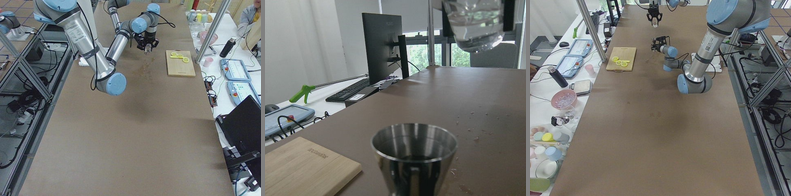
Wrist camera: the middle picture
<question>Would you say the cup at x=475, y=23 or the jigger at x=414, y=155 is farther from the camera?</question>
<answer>The cup</answer>
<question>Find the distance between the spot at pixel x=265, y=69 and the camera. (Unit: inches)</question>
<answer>87.5 inches</answer>
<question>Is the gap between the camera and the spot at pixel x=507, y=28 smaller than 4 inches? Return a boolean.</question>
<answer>False</answer>
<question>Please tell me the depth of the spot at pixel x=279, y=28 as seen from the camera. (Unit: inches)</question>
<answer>90.6 inches</answer>
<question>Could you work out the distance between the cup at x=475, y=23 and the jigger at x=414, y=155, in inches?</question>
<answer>5.0 inches</answer>
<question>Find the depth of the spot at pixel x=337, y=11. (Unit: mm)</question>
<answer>2134 millimetres</answer>
